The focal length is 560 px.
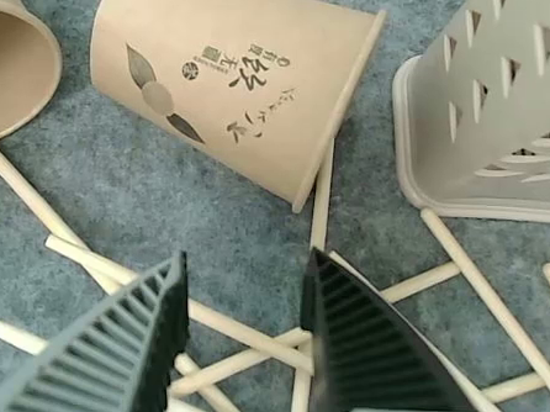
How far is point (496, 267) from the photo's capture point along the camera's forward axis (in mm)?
223

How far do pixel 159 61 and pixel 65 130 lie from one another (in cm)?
6.3

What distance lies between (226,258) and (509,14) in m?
0.123

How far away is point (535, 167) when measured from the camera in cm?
17.4

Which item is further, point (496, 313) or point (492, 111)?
point (496, 313)

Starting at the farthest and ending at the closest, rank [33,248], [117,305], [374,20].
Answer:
[33,248] → [374,20] → [117,305]

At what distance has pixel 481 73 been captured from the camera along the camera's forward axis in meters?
0.173

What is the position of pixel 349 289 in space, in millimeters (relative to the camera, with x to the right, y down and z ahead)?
(15, 17, 115)

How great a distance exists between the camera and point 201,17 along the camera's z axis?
0.551 feet

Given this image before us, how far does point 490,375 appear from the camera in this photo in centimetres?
21.3

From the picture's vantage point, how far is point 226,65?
0.165 meters

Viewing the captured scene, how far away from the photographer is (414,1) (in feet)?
0.819

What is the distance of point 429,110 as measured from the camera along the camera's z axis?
0.209 m

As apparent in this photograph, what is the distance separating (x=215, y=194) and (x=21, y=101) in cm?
8.2

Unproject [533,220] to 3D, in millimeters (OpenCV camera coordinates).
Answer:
(102, 5, 227)

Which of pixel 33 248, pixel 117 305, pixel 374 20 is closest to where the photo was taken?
pixel 117 305

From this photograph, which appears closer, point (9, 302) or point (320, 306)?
point (320, 306)

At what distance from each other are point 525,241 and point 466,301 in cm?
3.6

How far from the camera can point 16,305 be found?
0.637ft

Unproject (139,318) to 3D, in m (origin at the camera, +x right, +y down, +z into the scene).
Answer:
(-0.026, 0.021, 0.106)

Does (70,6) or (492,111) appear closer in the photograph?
(492,111)

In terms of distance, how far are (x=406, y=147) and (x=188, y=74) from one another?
0.098m
